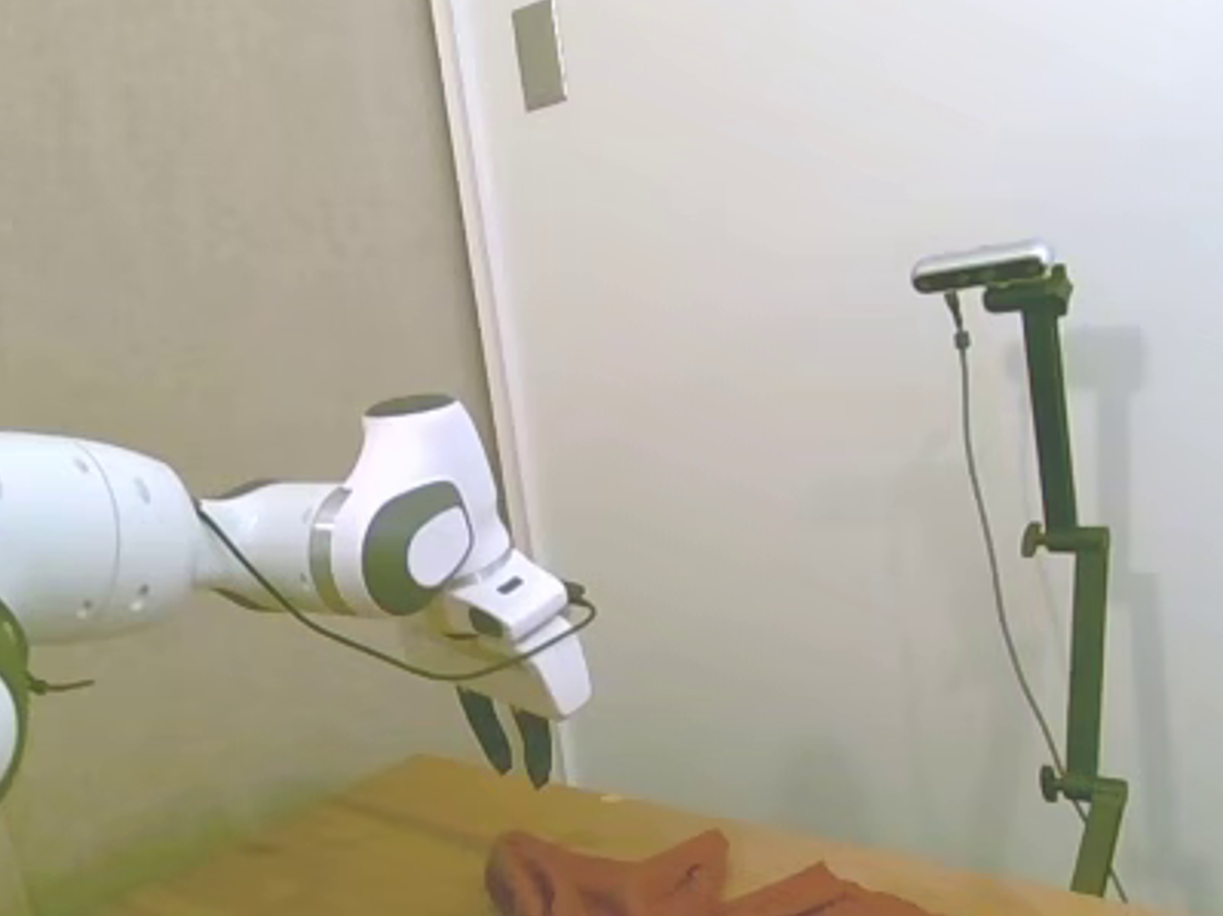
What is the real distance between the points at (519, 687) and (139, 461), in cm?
39.4
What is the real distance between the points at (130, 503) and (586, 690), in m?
0.416
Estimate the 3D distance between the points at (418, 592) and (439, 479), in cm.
8.8
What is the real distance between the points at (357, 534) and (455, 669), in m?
0.234
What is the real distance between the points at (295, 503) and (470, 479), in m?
0.127
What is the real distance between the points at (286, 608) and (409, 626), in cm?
17.4
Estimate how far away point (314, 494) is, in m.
0.857
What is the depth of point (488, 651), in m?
0.969
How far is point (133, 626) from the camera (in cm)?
64.6
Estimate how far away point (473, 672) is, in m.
1.000
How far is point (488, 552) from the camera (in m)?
0.918
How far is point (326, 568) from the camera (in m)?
0.826
